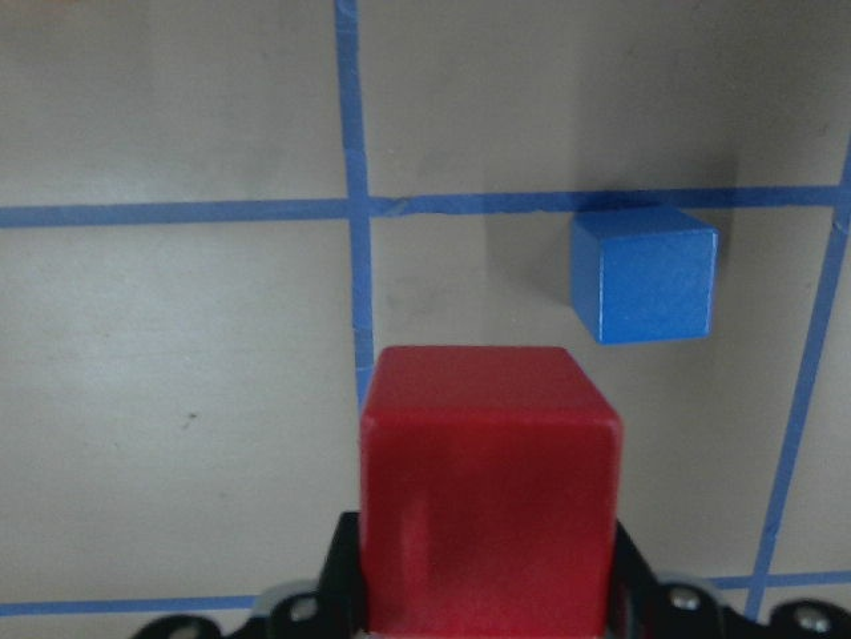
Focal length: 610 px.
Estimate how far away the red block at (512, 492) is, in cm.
11.6
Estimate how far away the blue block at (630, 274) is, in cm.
27.1
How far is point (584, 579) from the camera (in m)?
0.12
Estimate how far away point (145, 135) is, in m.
0.28
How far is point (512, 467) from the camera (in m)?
0.12
